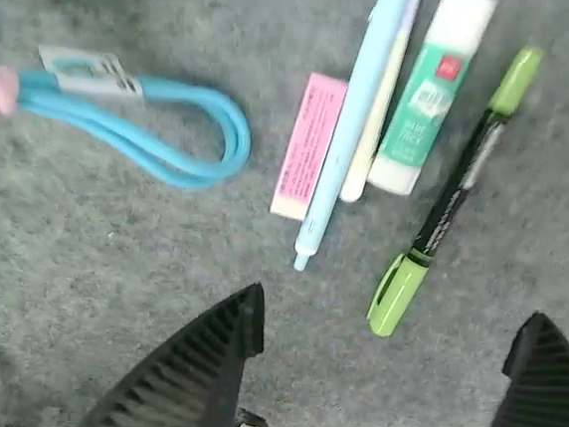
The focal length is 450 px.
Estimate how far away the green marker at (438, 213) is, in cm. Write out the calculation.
Actual span ≈ 14.1 cm
Edges: (373, 332), (529, 48)
Span in the image = √((529 − 373)² + (332 − 48)²) = 324 px
Distance from the camera = focal length × actual span ÷ span in the image = 450 × 14.1 ÷ 324 = 19.6 cm
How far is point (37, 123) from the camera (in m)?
0.193
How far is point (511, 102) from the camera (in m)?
0.186
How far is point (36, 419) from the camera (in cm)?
24.3
